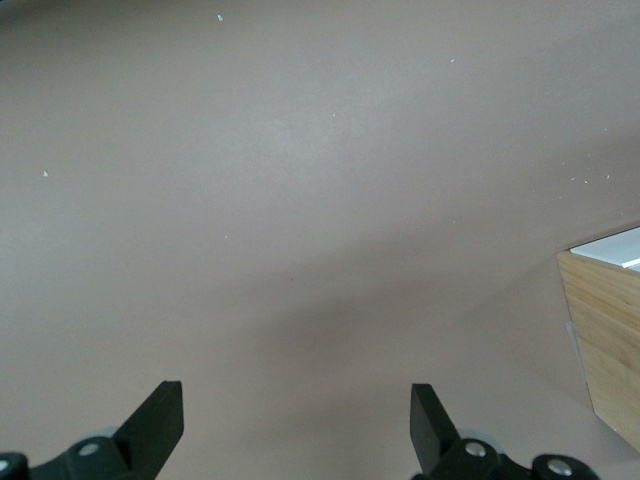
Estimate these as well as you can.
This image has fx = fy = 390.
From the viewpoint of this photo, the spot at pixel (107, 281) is 0.55 metres away.
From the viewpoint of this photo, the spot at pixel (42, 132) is 0.52 metres away.
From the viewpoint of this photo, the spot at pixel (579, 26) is 0.49 metres away.
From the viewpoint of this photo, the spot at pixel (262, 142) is 0.52 metres away.
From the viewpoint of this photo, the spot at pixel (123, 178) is 0.53 metres away.
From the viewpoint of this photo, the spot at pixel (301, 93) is 0.51 metres away.
